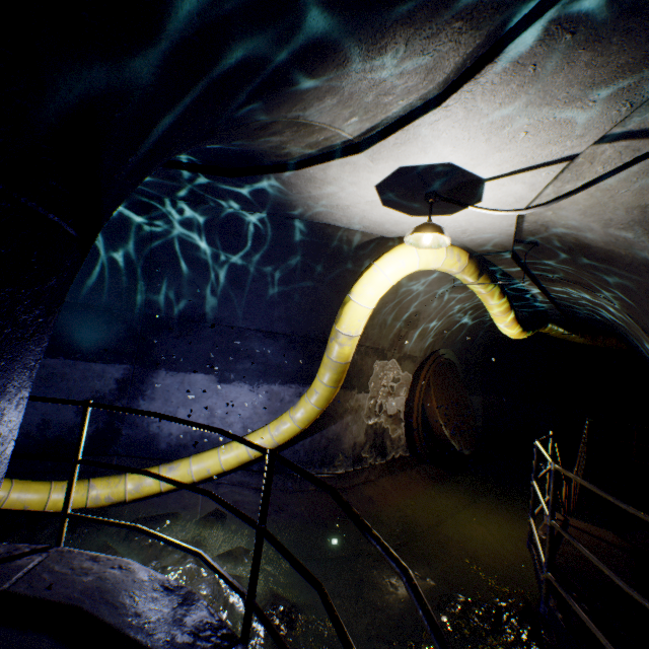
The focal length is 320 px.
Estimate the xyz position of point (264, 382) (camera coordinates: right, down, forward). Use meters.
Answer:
(-1.11, 1.07, 5.98)

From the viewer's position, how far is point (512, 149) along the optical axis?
254cm

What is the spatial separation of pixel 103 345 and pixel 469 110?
244 inches

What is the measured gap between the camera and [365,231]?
458cm

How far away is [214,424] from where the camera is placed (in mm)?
5926

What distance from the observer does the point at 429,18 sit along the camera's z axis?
5.39ft

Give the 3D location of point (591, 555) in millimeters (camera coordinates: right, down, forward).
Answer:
(2036, 1758, 2473)

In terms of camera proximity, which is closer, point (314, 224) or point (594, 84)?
point (594, 84)

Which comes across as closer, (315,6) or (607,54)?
(315,6)

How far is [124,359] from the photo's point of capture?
5762 millimetres

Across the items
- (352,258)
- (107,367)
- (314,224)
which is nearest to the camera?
(314,224)

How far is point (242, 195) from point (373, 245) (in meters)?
2.11

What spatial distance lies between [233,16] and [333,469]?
6500 millimetres

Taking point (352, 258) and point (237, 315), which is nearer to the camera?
point (352, 258)

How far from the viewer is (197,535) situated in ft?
14.9

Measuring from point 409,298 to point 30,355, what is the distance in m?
6.08

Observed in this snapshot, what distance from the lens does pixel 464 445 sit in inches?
333

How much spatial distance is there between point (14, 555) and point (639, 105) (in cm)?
555

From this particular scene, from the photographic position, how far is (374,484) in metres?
6.75

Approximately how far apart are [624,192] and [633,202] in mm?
131

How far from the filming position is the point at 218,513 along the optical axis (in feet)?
16.6

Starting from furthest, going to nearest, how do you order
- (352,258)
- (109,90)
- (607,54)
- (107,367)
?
(107,367), (352,258), (607,54), (109,90)

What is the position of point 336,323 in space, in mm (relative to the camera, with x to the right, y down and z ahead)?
(167, -7, 4645)
